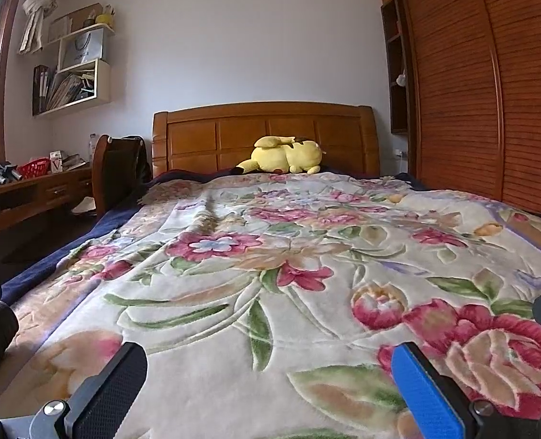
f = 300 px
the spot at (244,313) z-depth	13.9 inches
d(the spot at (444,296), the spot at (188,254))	18.2 inches
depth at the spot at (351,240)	24.7 inches
